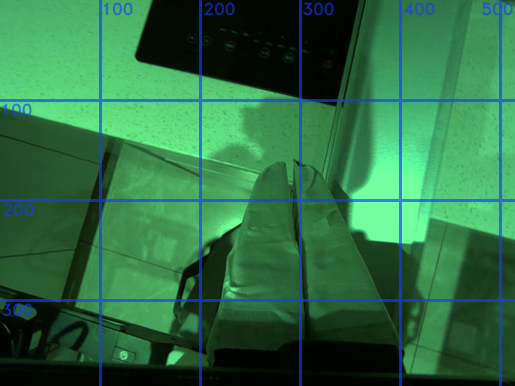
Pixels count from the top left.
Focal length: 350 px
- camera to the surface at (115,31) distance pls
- 46.4 cm.
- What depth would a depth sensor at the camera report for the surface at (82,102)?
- 46.3 cm.
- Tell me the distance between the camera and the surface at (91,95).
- 46.1 cm.
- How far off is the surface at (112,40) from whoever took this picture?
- 46.4 cm.
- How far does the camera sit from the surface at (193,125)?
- 43.7 cm.
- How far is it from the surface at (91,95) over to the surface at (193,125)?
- 15.2 cm.
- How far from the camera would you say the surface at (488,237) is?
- 38.9 cm.
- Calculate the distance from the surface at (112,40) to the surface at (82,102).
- 9.4 cm.
